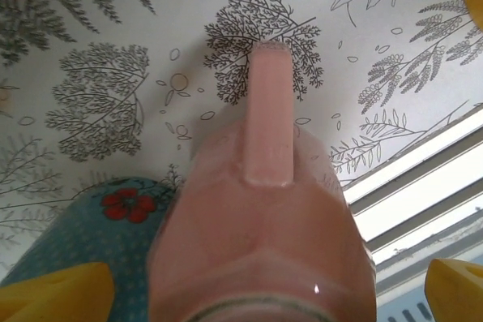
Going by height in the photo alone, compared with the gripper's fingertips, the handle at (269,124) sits higher.
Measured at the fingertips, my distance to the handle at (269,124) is 2 inches.
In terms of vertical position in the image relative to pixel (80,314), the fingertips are further up.
